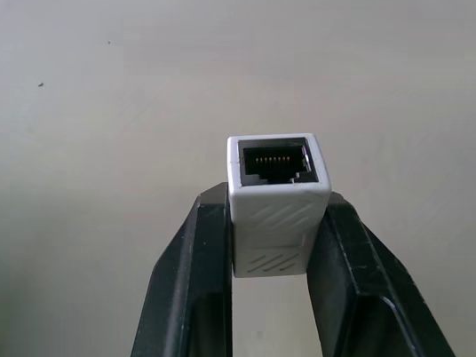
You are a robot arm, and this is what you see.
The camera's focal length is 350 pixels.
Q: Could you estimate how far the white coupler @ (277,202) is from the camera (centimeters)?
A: 7.3 cm
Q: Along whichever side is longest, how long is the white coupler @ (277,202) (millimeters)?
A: 36 mm
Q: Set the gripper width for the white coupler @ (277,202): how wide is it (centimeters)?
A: 2.1 cm
